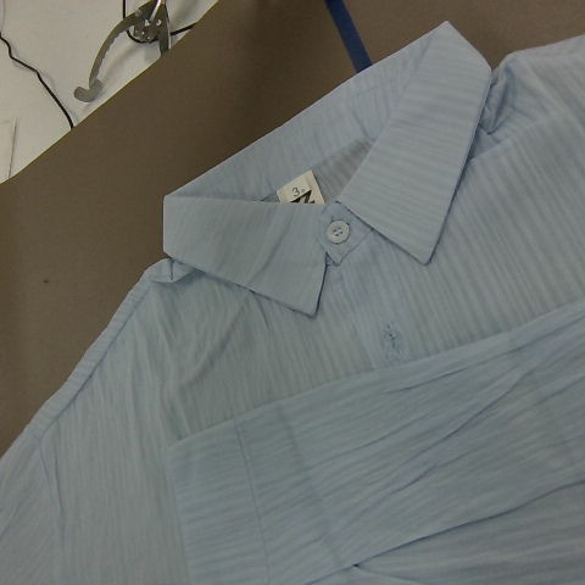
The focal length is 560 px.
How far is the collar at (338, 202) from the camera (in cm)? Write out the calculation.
Real size ~ 17.0 cm
Endpoints: (220, 278), (481, 111)
Size in the image = sqrt((481 - 220)**2 + (278 - 111)**2) = 310 px
Distance = focal length * real size / size in the image = 560 * 17.0 / 310 = 30.7 cm
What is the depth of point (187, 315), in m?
0.349
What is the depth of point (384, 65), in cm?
31.8
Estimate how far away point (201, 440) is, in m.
0.319
